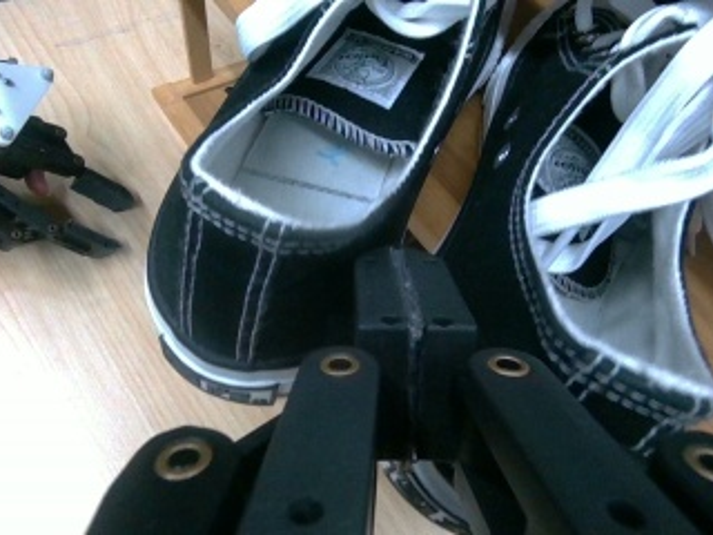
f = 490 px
Query: If you stretched a string from the surface at (105, 304) straight to the surface at (321, 43), how long would it be?
[A] 191 mm
[B] 91 mm
[C] 132 mm
[D] 276 mm
Result: D
Query: What's the z-distance of the surface at (54, 43) from the camera?
[A] 307 mm
[B] 450 mm
Result: B
Query: Report the depth value at the surface at (480, 480).
[A] 109 mm
[B] 75 mm
Result: B
Query: Could you figure out which of the surface at (538, 212) and the surface at (105, 304) is farther away?
[A] the surface at (538, 212)
[B] the surface at (105, 304)
Result: B
Query: I'm checking: the surface at (435, 384) further than 50 mm from the camera?
[A] Yes
[B] No
Result: A
Query: Please give distance of the surface at (538, 212) from the surface at (54, 43).
[A] 508 mm
[B] 309 mm
Result: A
Query: Next, the distance between the surface at (480, 480) and the surface at (157, 41).
[A] 257 mm
[B] 524 mm
[C] 126 mm
Result: B
Query: Can you tell how far the surface at (157, 41) is from the camera?
[A] 673 mm
[B] 475 mm
Result: B
